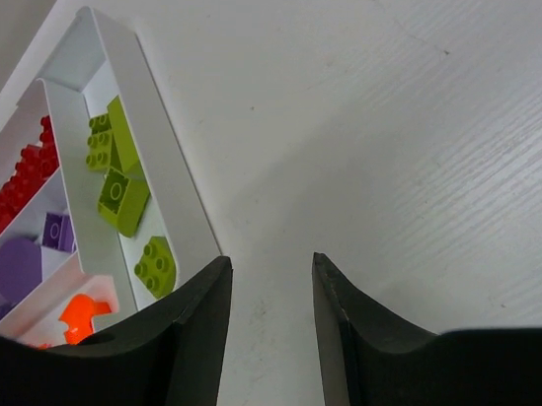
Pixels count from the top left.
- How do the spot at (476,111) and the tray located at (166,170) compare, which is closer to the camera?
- The spot at (476,111).
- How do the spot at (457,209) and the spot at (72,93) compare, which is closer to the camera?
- The spot at (457,209).
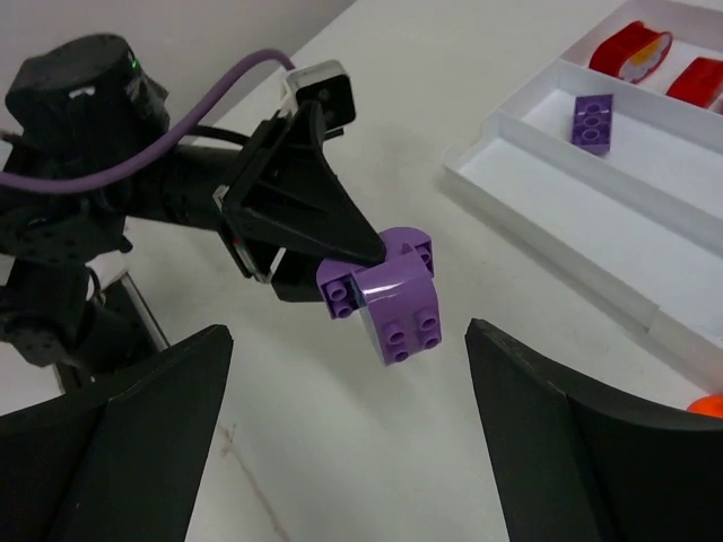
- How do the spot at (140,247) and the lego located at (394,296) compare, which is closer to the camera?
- The lego located at (394,296).
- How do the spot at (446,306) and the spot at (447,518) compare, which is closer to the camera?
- The spot at (447,518).
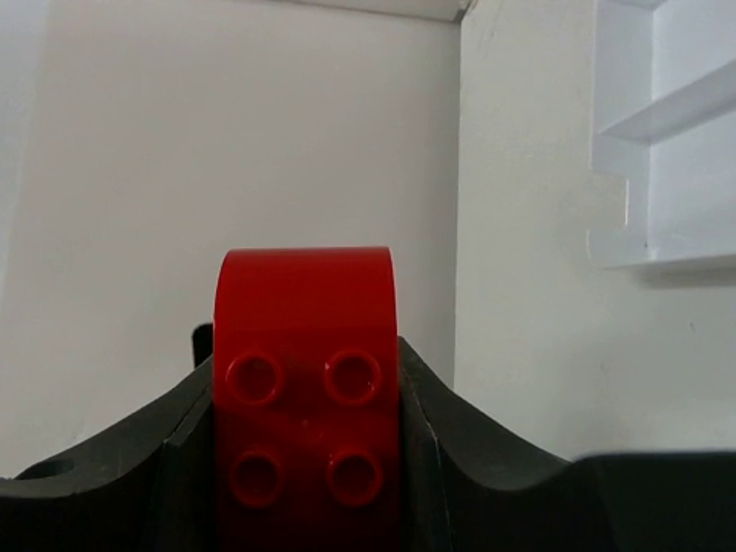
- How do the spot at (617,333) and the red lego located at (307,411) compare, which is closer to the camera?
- The red lego located at (307,411).
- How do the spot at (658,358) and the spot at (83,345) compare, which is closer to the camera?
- The spot at (658,358).
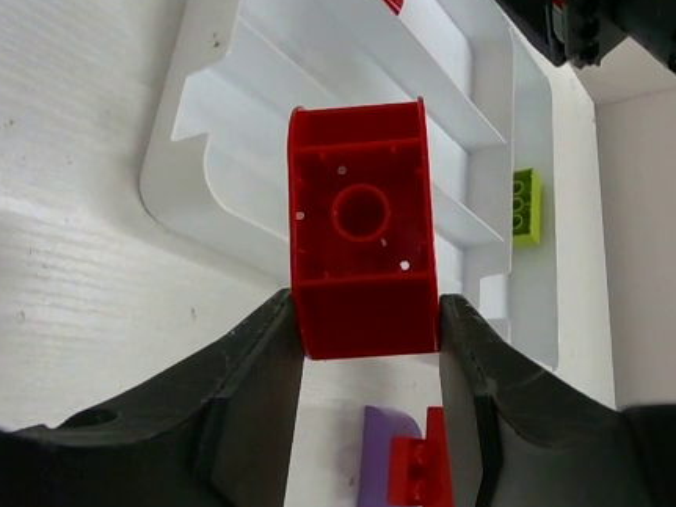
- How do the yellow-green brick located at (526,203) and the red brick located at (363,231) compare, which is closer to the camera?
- The red brick.
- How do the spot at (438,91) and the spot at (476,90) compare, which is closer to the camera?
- The spot at (438,91).
